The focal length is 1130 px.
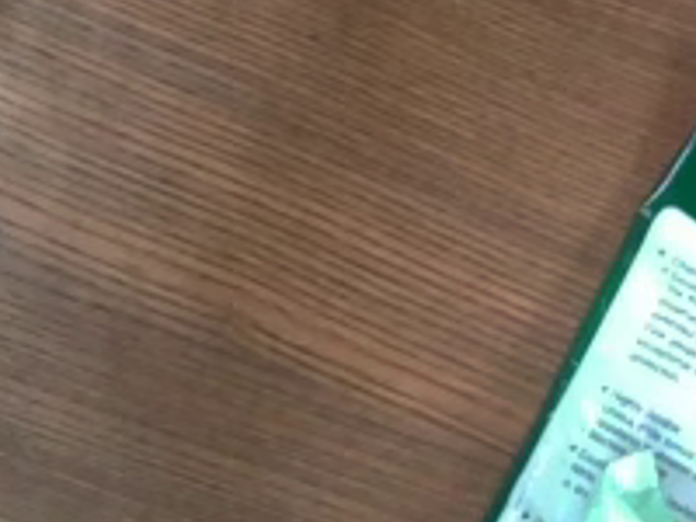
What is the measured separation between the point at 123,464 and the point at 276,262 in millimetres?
59

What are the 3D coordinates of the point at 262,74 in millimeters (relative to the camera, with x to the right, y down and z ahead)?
(-21, -44, 269)

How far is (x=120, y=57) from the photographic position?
26.6 cm

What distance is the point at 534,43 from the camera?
0.276m

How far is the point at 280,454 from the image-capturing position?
0.866 feet

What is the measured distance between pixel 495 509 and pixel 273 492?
52mm

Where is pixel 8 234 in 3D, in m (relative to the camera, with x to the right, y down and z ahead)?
(-0.080, -0.006, 0.260)

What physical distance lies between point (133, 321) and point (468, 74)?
0.323ft

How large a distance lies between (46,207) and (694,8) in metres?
0.161

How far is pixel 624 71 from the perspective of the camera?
0.913 ft

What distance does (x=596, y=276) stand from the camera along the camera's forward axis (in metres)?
0.274

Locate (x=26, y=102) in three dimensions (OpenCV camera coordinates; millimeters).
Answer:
(-77, -37, 263)

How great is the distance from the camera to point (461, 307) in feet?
0.887

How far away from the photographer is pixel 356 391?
0.267m

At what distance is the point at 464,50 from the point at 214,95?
60 mm

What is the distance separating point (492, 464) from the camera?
0.269m

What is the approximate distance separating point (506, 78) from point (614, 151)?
0.101 feet

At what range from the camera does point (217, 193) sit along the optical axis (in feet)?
0.873
